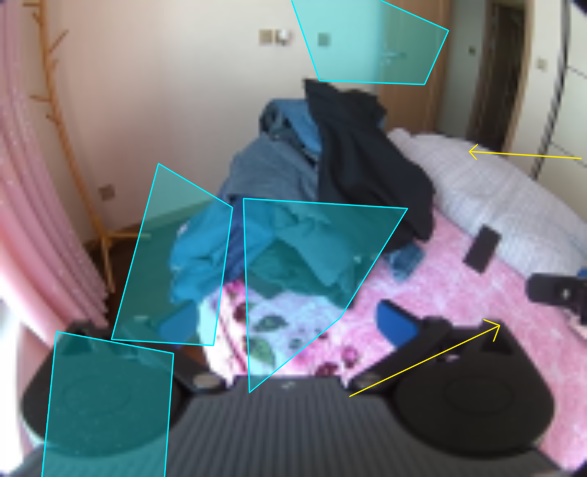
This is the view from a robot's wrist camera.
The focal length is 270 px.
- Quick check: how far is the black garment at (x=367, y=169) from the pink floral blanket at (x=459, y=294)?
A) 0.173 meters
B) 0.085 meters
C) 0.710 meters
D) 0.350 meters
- D
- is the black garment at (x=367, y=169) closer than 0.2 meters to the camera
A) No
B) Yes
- A
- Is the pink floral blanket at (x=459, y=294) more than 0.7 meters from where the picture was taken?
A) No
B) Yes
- A
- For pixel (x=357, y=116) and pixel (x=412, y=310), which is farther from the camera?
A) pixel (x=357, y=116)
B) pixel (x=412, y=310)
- B
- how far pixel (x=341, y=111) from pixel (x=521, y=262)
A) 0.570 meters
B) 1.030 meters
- A
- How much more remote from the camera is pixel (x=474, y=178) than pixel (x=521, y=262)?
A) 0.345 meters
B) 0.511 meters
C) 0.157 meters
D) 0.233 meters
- C
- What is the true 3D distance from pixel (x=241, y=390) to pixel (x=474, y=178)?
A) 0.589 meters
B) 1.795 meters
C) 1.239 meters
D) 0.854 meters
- D
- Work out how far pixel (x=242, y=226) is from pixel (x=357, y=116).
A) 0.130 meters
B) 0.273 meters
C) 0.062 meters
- B
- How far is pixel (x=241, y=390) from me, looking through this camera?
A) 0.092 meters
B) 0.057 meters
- B
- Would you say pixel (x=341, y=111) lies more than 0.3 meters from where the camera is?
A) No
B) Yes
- B
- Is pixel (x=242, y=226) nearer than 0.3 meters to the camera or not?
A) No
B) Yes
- A
